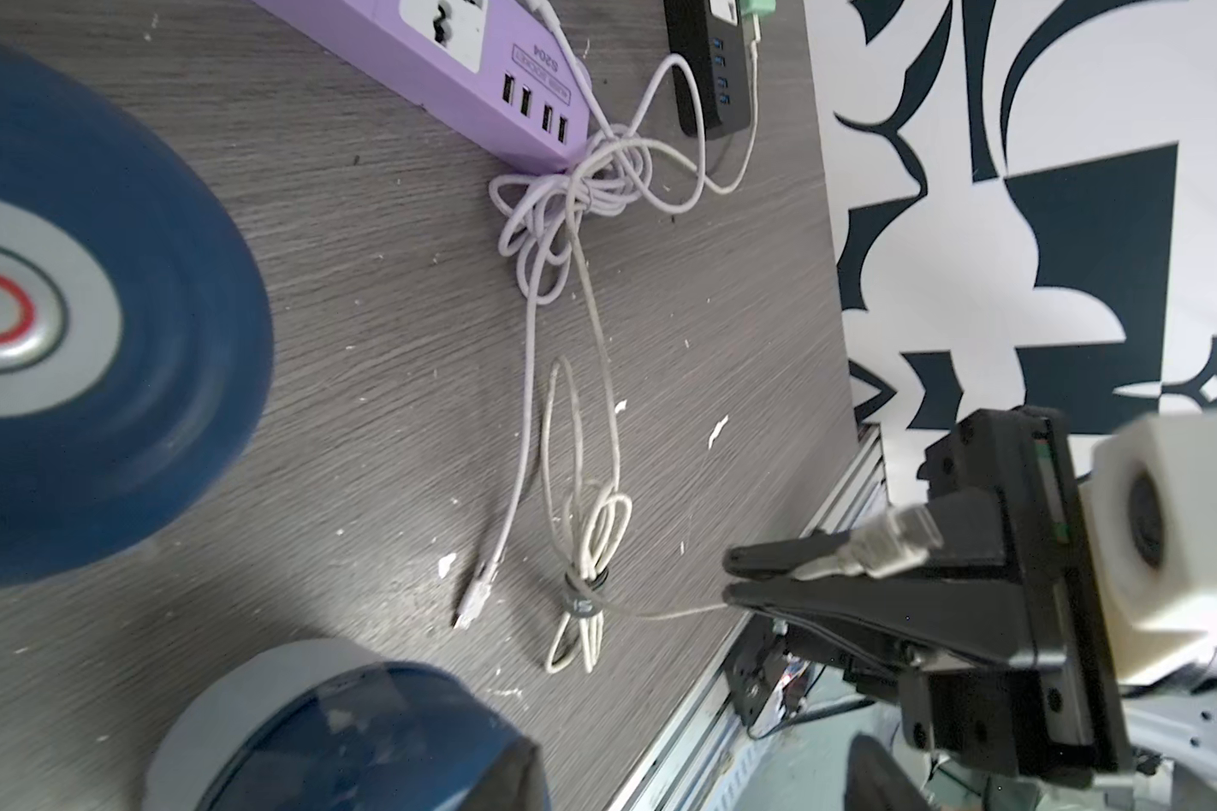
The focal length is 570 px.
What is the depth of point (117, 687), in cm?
17.6
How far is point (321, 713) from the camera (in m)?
0.157
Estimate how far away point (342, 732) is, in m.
0.149
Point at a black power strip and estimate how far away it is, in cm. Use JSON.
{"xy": [703, 9], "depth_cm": 37.0}
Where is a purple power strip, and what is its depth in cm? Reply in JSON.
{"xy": [447, 45], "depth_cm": 22.3}
